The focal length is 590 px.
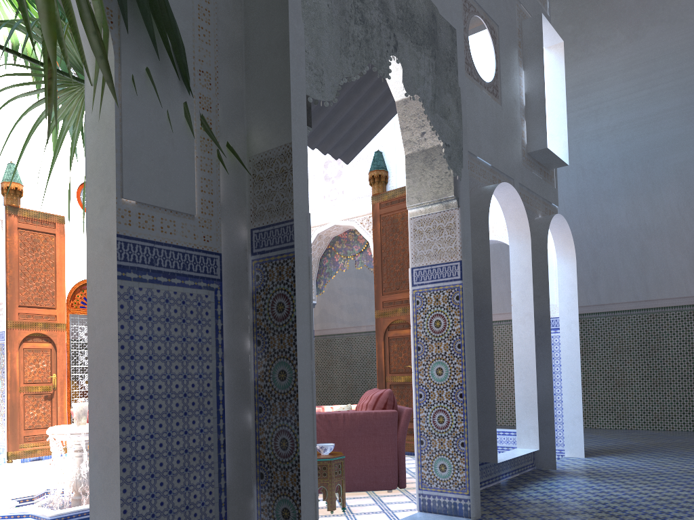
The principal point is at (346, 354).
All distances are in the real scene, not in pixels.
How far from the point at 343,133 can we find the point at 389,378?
2700 mm

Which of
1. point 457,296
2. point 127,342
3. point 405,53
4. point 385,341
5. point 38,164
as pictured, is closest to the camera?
point 127,342

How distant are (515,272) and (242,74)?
2.39 meters

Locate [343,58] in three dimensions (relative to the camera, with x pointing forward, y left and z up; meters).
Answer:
(2.10, 0.01, 1.04)

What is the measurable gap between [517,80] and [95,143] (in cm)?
349

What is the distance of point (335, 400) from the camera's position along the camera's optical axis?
912cm

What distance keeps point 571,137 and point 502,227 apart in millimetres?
2740

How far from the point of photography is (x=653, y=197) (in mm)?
6437

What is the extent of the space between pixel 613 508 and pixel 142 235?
8.14 feet

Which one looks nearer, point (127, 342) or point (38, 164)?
point (127, 342)

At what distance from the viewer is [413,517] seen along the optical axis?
9.17 feet

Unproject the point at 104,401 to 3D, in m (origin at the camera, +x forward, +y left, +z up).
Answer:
(1.55, 0.63, -0.13)

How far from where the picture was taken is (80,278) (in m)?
6.40

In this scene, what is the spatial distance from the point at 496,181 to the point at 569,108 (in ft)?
13.1

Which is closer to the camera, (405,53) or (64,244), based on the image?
(405,53)

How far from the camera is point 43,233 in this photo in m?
6.06

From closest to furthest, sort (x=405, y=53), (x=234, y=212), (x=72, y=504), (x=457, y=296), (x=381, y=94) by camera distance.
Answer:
(x=234, y=212)
(x=405, y=53)
(x=457, y=296)
(x=381, y=94)
(x=72, y=504)

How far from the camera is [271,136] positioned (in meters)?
2.04

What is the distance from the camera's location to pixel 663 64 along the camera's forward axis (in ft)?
21.0

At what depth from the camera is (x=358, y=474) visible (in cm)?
382

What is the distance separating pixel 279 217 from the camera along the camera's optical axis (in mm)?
2009

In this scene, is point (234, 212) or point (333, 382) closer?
point (234, 212)

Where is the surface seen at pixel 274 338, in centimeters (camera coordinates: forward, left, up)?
(202, 25, 5)
